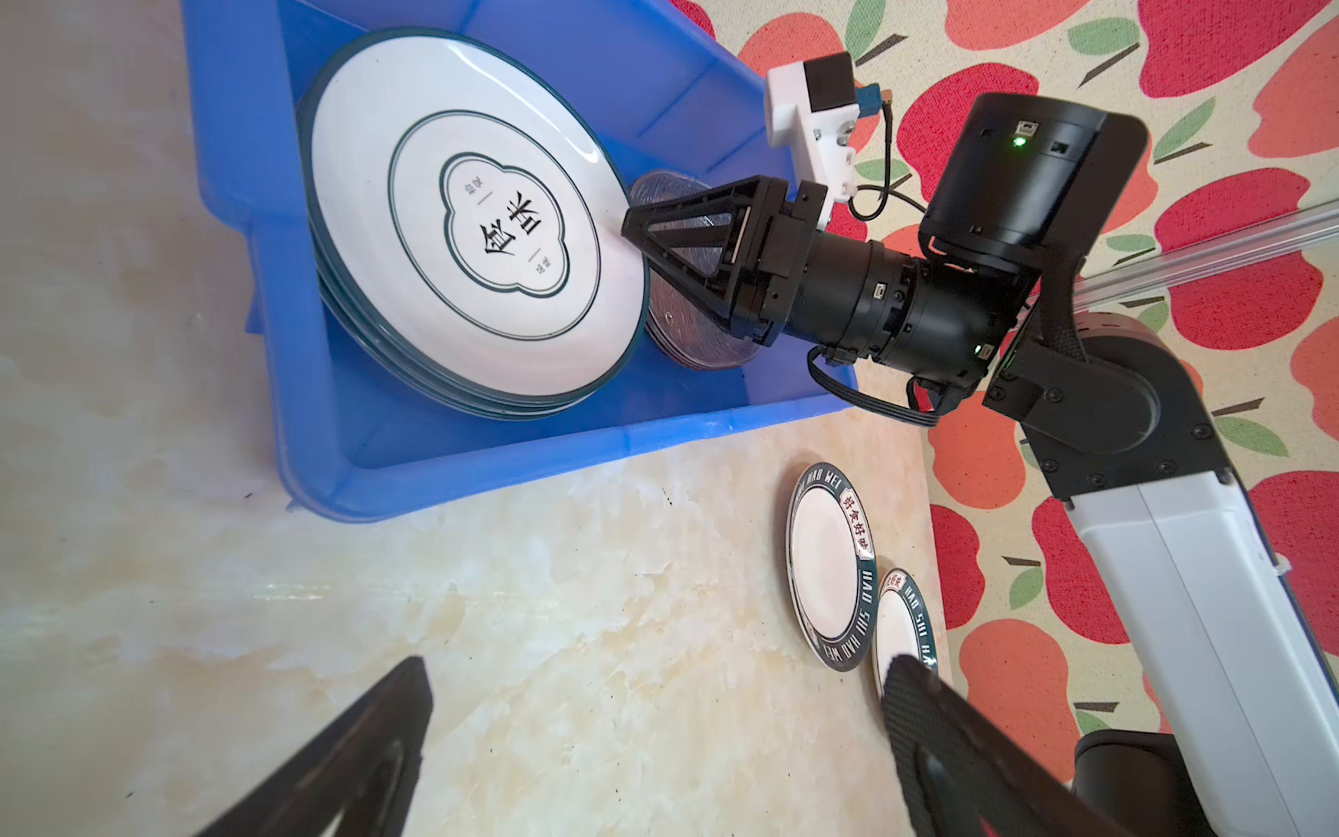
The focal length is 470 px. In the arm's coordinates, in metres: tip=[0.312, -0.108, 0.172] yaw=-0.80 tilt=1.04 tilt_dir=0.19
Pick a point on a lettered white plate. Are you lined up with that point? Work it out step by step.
Lettered white plate: pixel (467, 199)
Going straight down, the gripper lands at: (399, 632)
Offset right in the image ≈ -0.011 m, after correcting for the viewing angle (in raw pixels, the point is right of the landing spot)
Offset up in the image ≈ 0.189 m
Image right, in the arm's axes = (cos(yaw), sin(yaw)) = (cos(-0.80), sin(-0.80)) = (0.697, -0.717)
Image up, in the arm's axes = (-sin(yaw), cos(yaw)) = (0.717, 0.697)
Move = offset right × image right + offset up × image up = -0.011 × (0.697, -0.717) + 0.189 × (0.717, 0.697) = (0.128, 0.140) m
Target = tip + move = (0.312, -0.108) + (0.128, 0.140) = (0.440, 0.032) m
Distance to move = √(0.128² + 0.140²) = 0.190 m
Lined up (within 0.02 m)? 0.190 ≥ 0.02, so no
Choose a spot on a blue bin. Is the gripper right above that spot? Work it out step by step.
Blue bin: pixel (644, 50)
Going straight down, the gripper lands at: (399, 632)
Offset right in the image ≈ 0.063 m
Offset up in the image ≈ 0.311 m
Image right, in the arm's axes = (cos(yaw), sin(yaw)) = (cos(-0.80), sin(-0.80)) = (0.697, -0.717)
Image up, in the arm's axes = (-sin(yaw), cos(yaw)) = (0.717, 0.697)
Move = offset right × image right + offset up × image up = 0.063 × (0.697, -0.717) + 0.311 × (0.717, 0.697) = (0.267, 0.172) m
Target = tip + move = (0.312, -0.108) + (0.267, 0.172) = (0.579, 0.064) m
Distance to move = √(0.267² + 0.172²) = 0.318 m
Lined up (within 0.02 m)? 0.318 ≥ 0.02, so no
